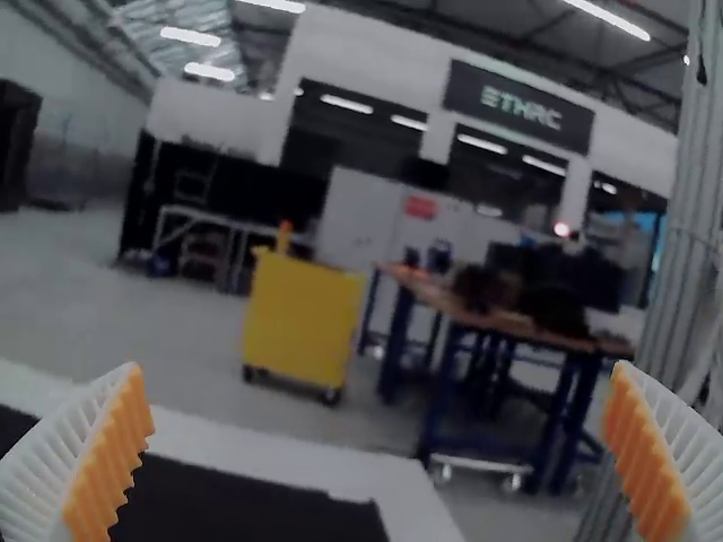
**Check whether the distance from the camera to the spot at 144,149 is below 10 m.**
Yes.

**need distance the spot at 503,175 to the spot at 266,451**
7.26 m.

**Depth of the spot at 318,342 from the viewer?**
4.51 m.

